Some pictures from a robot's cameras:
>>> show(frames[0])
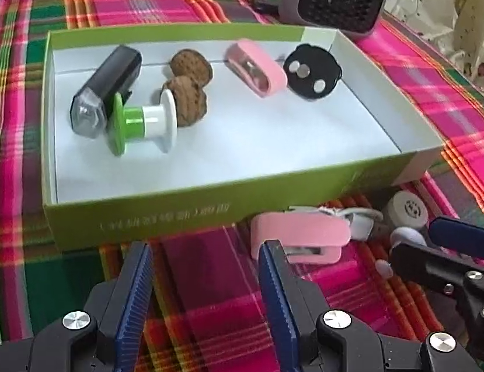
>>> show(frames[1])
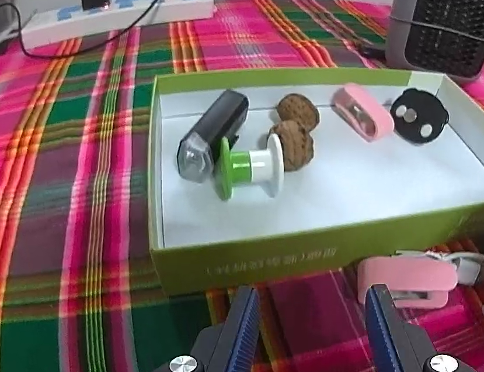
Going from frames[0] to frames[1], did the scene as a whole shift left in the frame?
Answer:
no
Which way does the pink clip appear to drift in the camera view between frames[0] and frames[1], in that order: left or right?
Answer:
right
